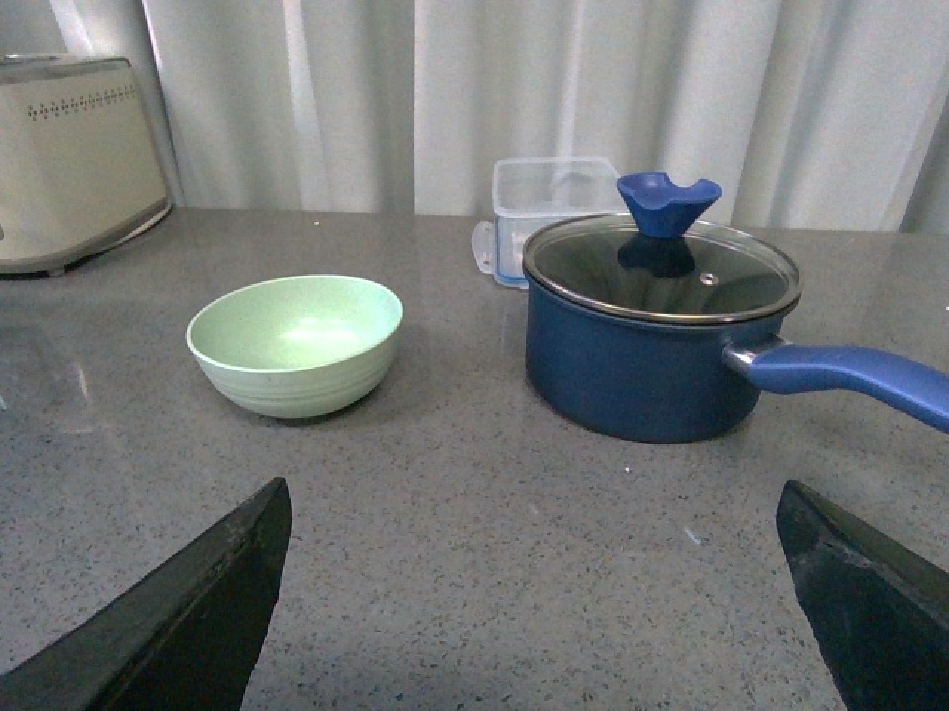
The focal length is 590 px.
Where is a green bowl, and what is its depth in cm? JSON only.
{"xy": [294, 347], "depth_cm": 42.5}
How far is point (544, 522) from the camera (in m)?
0.296
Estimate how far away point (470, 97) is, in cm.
66.2
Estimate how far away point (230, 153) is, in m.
0.723
